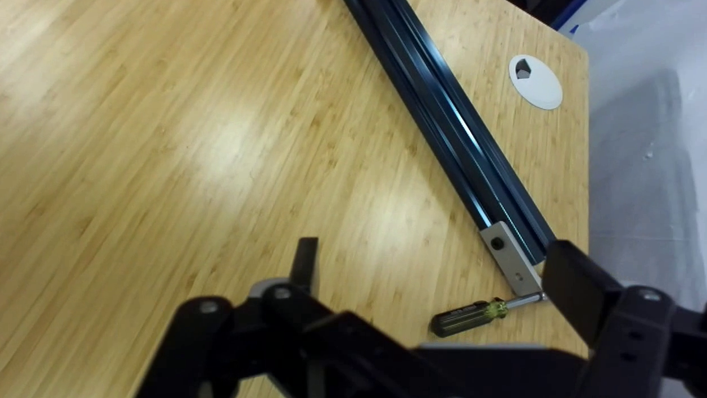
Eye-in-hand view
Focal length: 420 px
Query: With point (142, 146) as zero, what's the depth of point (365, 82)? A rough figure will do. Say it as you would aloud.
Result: twelve centimetres
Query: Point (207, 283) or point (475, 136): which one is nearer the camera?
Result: point (207, 283)
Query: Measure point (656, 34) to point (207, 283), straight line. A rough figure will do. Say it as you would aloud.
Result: ninety-four centimetres
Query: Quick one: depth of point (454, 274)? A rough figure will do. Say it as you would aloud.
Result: forty-two centimetres
